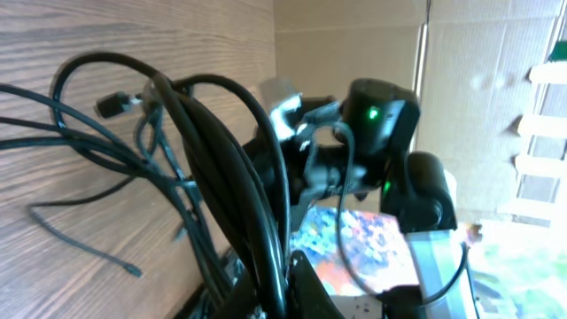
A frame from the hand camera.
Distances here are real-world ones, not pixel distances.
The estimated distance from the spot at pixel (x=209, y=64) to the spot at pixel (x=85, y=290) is 0.42 metres.
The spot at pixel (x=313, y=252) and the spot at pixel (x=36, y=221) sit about 0.99 metres from each other.
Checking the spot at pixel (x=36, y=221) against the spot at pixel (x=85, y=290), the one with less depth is the spot at pixel (x=36, y=221).
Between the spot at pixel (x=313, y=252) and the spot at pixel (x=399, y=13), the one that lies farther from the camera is the spot at pixel (x=313, y=252).
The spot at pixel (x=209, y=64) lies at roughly 0.57 metres from the camera.
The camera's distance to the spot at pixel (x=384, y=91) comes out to 0.28 metres.
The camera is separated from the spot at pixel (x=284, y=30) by 0.90 metres.
